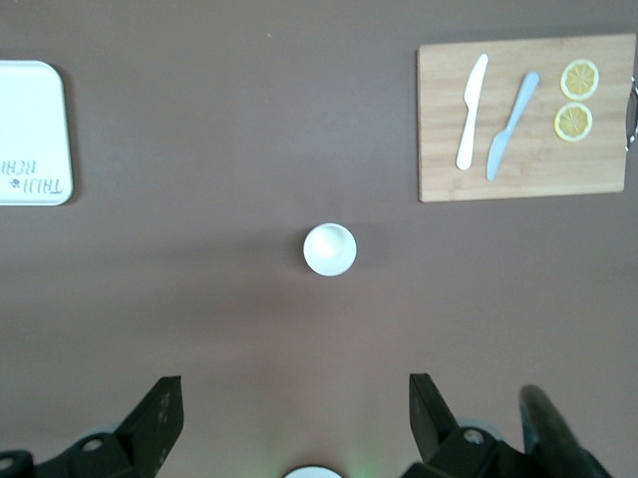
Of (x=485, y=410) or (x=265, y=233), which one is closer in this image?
(x=265, y=233)

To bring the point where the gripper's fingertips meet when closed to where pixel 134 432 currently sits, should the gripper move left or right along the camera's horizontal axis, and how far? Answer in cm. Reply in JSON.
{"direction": "left", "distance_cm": 4.5}

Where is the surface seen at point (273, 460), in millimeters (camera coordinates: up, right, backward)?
(-407, -88, -707)

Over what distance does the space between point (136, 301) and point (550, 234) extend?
0.713 meters

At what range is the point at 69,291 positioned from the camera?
654mm

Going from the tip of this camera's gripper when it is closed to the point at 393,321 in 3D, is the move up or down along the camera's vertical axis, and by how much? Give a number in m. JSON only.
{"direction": "down", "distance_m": 0.080}

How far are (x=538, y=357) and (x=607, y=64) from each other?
49.3 centimetres

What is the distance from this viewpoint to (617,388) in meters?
0.690

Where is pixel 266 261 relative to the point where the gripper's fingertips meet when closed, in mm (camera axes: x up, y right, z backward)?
(25, -81, -485)

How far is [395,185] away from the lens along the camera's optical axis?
63.1 cm

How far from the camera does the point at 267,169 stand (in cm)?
62.5

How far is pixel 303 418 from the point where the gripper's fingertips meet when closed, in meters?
0.592

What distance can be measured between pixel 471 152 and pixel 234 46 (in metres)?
0.407

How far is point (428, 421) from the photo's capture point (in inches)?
4.79

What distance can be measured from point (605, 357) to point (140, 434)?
810mm

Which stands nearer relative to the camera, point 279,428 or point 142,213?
point 142,213

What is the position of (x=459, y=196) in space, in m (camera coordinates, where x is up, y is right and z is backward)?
(0.071, 0.223, -0.624)

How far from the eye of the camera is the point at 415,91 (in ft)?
1.994

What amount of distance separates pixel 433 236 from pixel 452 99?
0.722 ft

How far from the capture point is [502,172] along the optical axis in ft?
2.031

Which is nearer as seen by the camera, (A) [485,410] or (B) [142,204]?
(B) [142,204]

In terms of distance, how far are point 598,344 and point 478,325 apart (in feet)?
0.726

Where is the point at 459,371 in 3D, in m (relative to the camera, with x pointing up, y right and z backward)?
(-0.234, 0.245, -0.683)

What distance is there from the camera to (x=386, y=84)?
606 mm

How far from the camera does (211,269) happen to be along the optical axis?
0.650 metres
